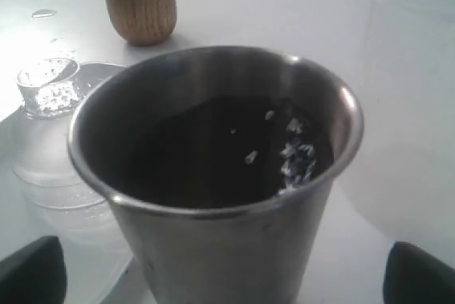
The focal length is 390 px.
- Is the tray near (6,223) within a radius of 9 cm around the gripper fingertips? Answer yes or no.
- No
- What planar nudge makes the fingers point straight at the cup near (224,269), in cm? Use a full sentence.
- The lateral and vertical move bringing the gripper in line with the cup near (224,269) is 0.1 cm to the left and 0.9 cm up.
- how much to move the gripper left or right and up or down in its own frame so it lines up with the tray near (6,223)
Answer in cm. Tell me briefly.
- It's 14.1 cm to the left and 4.9 cm down.
